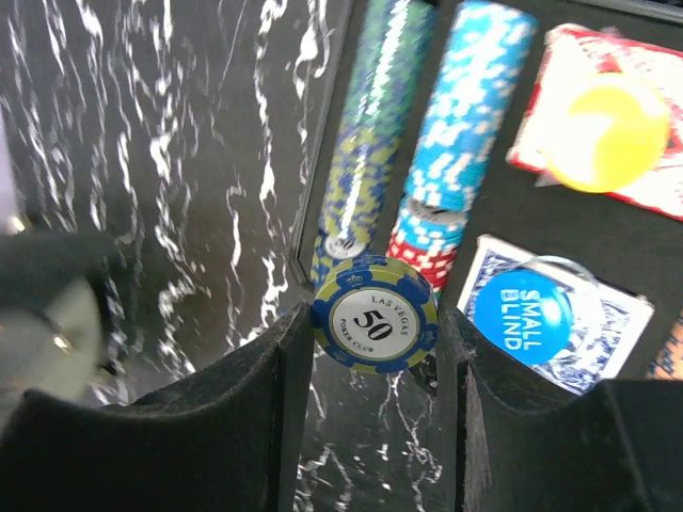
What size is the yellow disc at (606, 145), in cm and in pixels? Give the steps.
True size ≈ 4.9 cm
Edge pixels: (597, 192), (622, 74)
Size in the image = √((622 − 597)² + (192 − 74)²) = 121 px
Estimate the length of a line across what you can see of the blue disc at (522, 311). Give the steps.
True size ≈ 4.9 cm
Edge pixels: (485, 287), (568, 342)
Size in the image = √((568 − 485)² + (342 − 287)²) = 100 px
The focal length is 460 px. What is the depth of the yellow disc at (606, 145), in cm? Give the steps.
Depth = focal length × true size / size in the image = 460 × 4.9 / 121 = 18.6 cm
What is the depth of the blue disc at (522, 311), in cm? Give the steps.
Depth = focal length × true size / size in the image = 460 × 4.9 / 100 = 22.5 cm
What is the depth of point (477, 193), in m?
0.251
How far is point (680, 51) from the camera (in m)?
0.196
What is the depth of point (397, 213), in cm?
27.5
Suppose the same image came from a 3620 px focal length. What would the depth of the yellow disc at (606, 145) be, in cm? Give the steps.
Depth = focal length × true size / size in the image = 3620 × 4.9 / 121 = 146.6 cm
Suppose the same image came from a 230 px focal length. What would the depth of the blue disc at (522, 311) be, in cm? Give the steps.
Depth = focal length × true size / size in the image = 230 × 4.9 / 100 = 11.3 cm
